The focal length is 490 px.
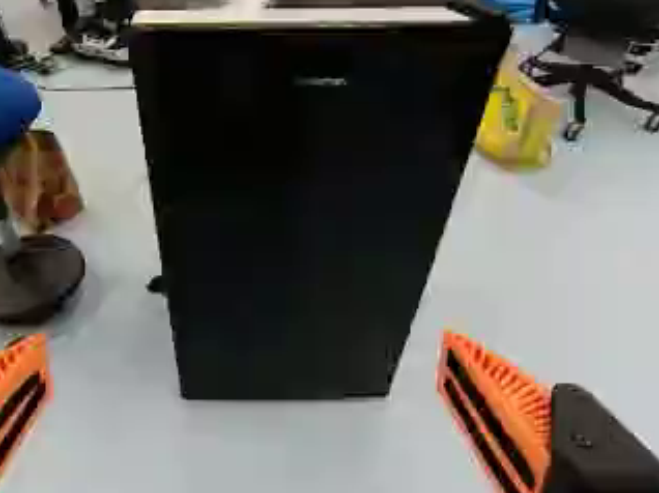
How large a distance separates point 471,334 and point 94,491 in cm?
91.4

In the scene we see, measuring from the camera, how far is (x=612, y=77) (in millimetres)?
2220

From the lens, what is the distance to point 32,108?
852mm

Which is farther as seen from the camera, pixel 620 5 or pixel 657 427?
pixel 620 5

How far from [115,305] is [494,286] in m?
1.007

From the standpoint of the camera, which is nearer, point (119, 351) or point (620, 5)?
point (119, 351)

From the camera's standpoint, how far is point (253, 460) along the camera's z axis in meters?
0.968

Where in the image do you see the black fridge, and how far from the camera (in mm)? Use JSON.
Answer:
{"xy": [311, 166], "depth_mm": 698}

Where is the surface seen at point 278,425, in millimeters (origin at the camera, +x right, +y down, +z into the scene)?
(-109, 370, 1033)

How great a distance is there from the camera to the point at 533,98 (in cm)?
175.7

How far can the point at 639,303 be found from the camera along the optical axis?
1.453m

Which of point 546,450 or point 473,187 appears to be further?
point 473,187

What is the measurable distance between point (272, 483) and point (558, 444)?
922mm

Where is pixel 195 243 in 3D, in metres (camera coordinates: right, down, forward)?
(-0.213, -0.006, 0.763)

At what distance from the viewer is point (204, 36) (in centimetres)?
56.2

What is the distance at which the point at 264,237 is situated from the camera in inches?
30.44

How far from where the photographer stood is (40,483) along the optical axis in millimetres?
862

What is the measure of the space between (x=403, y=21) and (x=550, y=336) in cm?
96.2

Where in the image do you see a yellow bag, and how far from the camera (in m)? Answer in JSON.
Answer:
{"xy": [517, 119], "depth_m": 1.820}
